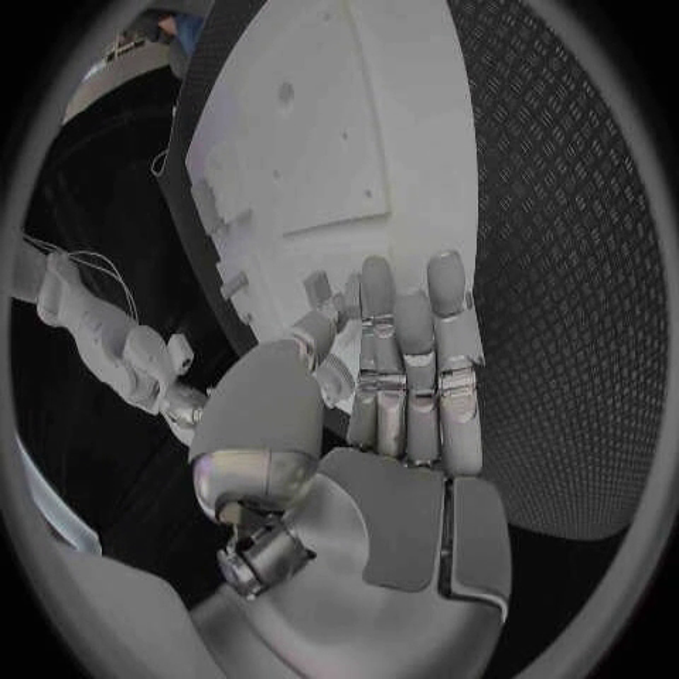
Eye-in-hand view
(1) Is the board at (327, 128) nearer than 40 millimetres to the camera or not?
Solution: no
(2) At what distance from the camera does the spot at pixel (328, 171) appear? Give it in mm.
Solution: Maybe 104 millimetres.
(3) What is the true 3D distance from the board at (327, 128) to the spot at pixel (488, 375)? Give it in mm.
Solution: roughly 177 millimetres
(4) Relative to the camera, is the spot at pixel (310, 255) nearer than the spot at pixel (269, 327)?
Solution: yes
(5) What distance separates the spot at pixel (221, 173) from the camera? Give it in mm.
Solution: The spot at pixel (221, 173) sits about 158 millimetres away.
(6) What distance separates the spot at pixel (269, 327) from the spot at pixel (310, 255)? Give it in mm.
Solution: About 165 millimetres, straight-line.
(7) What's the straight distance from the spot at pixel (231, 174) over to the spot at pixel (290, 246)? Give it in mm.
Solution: Roughly 98 millimetres.
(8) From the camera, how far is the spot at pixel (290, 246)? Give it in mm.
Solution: The depth is 173 millimetres.
